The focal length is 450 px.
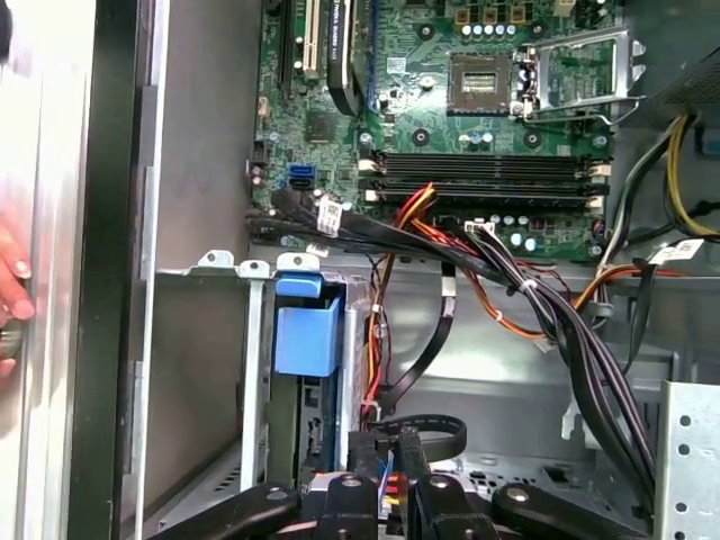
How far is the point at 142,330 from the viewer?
175 mm

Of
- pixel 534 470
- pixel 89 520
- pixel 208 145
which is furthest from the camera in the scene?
pixel 534 470

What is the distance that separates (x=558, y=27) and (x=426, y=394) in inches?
10.56

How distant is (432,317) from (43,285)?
0.32m

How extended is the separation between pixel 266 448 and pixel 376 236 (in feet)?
0.40

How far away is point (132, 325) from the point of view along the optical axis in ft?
0.57

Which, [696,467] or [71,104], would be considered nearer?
[696,467]

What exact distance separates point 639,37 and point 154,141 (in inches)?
11.32

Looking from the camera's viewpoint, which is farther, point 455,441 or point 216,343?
point 216,343

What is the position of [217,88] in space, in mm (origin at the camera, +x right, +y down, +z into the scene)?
(-85, -113, 270)

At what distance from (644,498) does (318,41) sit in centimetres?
31.9

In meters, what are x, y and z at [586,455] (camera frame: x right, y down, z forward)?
(0.160, 0.126, 0.309)

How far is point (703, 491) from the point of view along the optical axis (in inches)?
6.02

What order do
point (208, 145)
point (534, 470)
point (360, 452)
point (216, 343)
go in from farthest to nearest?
1. point (534, 470)
2. point (216, 343)
3. point (208, 145)
4. point (360, 452)

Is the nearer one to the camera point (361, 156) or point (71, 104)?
point (361, 156)

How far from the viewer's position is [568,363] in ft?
0.73

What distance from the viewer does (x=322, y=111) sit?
1.044 ft

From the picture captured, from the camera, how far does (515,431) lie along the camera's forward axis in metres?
0.32

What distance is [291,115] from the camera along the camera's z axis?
321 mm

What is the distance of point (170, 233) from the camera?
8.90 inches

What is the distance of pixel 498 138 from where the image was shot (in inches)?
11.94

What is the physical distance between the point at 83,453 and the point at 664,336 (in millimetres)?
262

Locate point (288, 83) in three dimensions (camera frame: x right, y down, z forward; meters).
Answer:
(-0.050, -0.137, 0.319)
